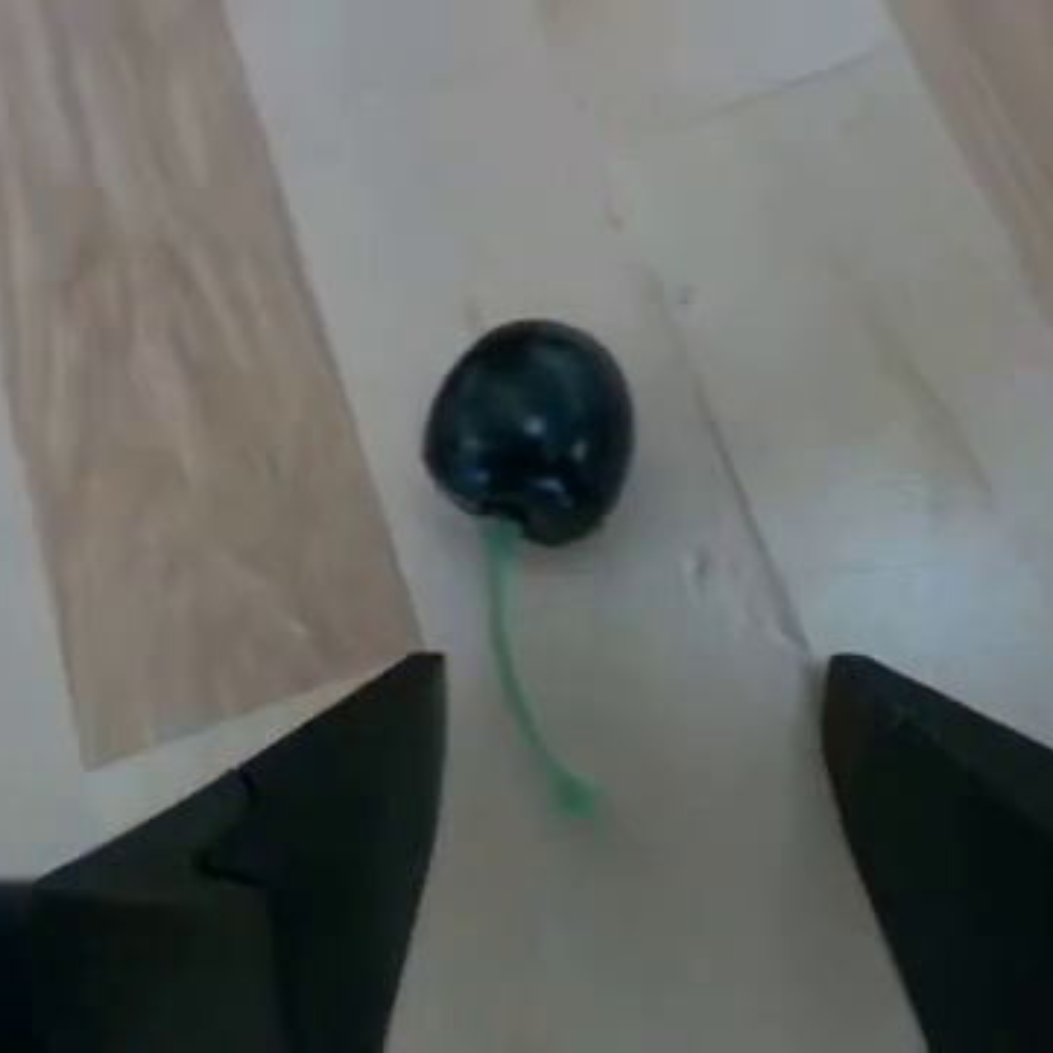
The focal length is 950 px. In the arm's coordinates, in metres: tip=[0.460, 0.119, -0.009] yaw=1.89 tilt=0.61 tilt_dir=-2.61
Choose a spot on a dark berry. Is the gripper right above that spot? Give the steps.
Dark berry: pixel (533, 428)
Where the gripper would land: (641, 694)
Error right in the picture ≈ -0.010 m
Error up in the picture ≈ 0.027 m
Picture right, in the arm's axes = (cos(yaw), sin(yaw)) = (cos(1.89), sin(1.89)) = (-0.314, 0.949)
Picture up, in the arm's axes = (-sin(yaw), cos(yaw)) = (-0.949, -0.314)
Move = error right × picture right + error up × picture up = -0.010 × (-0.314, 0.949) + 0.027 × (-0.949, -0.314) = (-0.022, -0.018) m
Target = tip + move = (0.460, 0.119) + (-0.022, -0.018) = (0.438, 0.101) m
Distance to move = √((-0.022)² + (-0.018)²) = 0.028 m
Lined up (within 0.02 m)? 0.028 ≥ 0.02, so no
